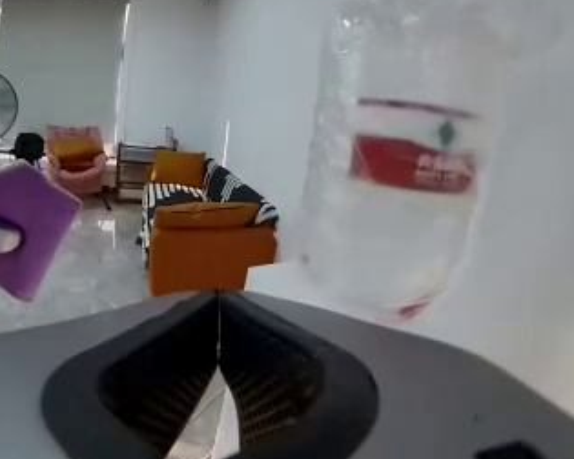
Give me the range from the camera to the bottle at (412, 150). Reply in plain English. It may not be in the frame, in which case answer "not visible".
Answer: Judging by eye, the bottle at (412, 150) is 1.0 feet from the camera.
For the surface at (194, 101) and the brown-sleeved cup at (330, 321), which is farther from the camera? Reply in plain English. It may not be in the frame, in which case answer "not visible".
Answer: not visible
Who's farther from the camera here, the surface at (234, 286) or the surface at (28, 117)? Reply in plain English.
Answer: Between the surface at (28, 117) and the surface at (234, 286), the one that lies farther from the camera is the surface at (28, 117).
